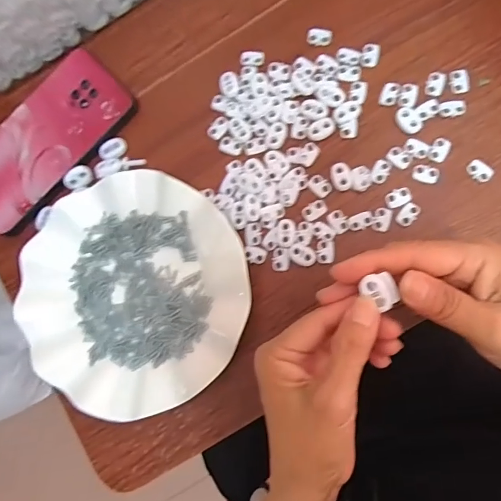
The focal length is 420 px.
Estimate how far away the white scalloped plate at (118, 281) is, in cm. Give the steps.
Opposite edges: (132, 169), (132, 420)
Physical span: about 20.0 cm
Apparent span = 420 - 169 = 251 px
Depth = focal length * physical span / apparent span = 420 * 20.0 / 251 = 33.5 cm
